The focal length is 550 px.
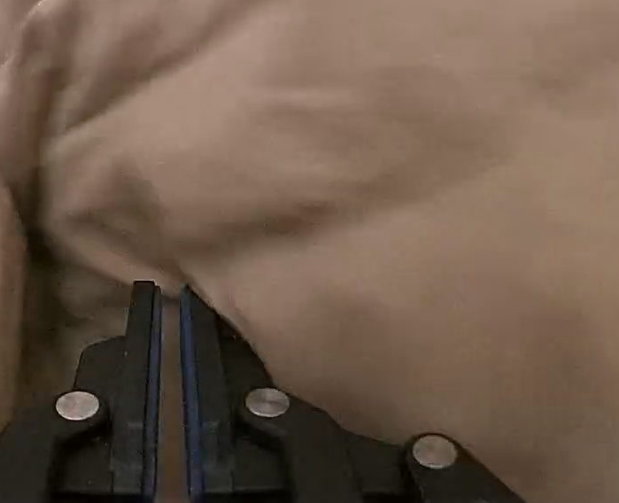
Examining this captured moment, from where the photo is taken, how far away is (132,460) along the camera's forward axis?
7.2 cm

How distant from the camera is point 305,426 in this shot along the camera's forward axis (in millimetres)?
82

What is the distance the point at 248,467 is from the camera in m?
0.076

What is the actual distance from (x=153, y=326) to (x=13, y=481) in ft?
0.159

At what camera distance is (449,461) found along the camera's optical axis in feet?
0.255

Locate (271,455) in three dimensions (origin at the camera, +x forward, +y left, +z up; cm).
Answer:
(7.9, 0.4, -3.1)

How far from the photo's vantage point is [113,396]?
8.3 centimetres

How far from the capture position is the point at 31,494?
59 millimetres

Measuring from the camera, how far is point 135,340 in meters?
0.097

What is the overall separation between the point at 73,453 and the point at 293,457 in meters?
0.033

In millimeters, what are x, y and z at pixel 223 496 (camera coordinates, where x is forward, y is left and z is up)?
(71, 10, -35)

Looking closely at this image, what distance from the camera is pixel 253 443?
0.080 metres

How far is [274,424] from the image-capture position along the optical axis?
0.081m

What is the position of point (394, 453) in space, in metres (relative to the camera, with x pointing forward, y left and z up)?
(0.082, -0.015, -0.032)

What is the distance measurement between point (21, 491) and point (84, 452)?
0.047 feet
